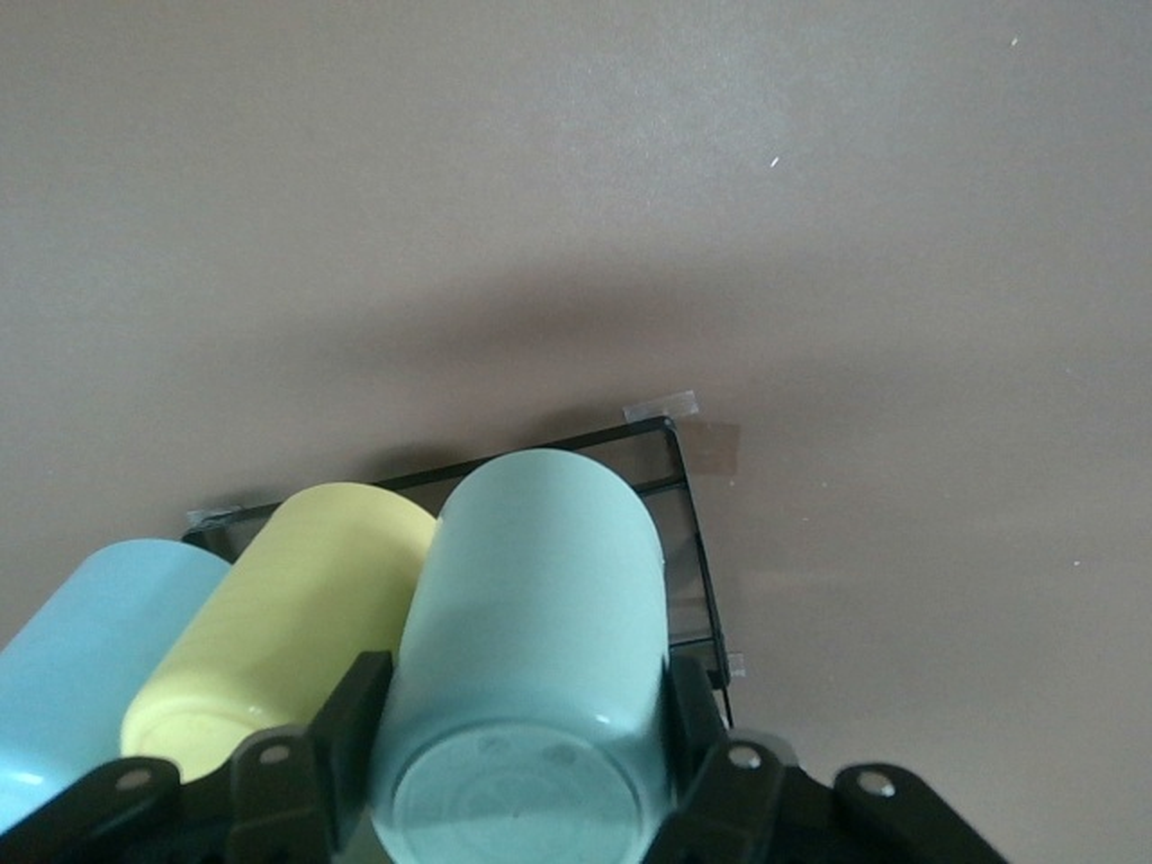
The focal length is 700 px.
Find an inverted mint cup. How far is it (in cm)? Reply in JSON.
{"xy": [531, 594], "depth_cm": 14.6}
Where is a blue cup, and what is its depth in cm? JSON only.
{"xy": [90, 648], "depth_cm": 18.6}
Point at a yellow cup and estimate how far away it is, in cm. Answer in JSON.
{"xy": [288, 603], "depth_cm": 17.7}
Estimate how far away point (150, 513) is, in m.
0.327
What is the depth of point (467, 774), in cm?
12.5
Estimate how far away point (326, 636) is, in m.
0.174
